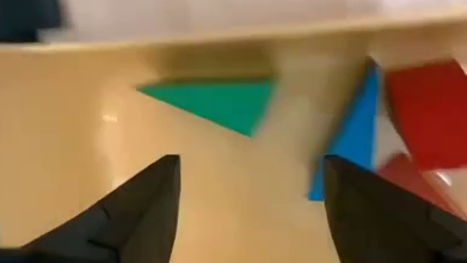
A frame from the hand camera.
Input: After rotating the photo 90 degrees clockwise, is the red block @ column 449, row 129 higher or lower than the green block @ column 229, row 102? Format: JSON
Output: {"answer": "lower"}
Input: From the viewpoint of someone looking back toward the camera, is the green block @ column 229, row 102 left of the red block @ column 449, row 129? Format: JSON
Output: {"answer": "no"}
